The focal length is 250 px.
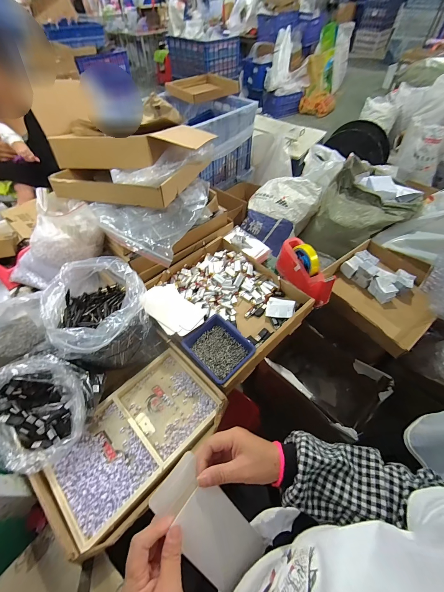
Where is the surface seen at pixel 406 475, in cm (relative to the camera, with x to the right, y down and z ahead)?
(22.9, 22.3, 31.0)

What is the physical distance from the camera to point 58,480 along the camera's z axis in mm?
465

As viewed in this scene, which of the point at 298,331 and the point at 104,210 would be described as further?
the point at 298,331

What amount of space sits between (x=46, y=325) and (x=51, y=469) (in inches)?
10.92

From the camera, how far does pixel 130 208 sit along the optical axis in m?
0.712

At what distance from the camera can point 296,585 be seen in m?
0.209

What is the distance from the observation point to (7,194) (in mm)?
1182

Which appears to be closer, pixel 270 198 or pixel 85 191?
pixel 85 191

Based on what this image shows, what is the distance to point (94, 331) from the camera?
18.48 inches

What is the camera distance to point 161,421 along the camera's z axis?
54.2cm

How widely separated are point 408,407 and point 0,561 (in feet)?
4.294

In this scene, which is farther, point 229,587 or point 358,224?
point 358,224

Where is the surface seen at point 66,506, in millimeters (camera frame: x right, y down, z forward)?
(-275, 372, 441)

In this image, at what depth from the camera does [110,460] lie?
1.626 feet

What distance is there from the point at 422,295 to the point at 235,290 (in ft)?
2.247

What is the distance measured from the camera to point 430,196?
1292 mm

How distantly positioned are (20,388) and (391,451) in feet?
4.768

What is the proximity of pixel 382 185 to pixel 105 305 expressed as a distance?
1538mm

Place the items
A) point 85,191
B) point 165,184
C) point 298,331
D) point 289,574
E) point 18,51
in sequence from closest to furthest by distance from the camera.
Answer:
1. point 289,574
2. point 165,184
3. point 85,191
4. point 298,331
5. point 18,51

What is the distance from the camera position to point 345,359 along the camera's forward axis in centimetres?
105.5

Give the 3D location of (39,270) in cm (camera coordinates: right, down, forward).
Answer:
(-51.8, -7.2, 70.6)

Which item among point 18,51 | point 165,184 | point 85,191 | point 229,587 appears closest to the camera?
point 229,587

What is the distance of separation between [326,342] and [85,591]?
1.024 meters
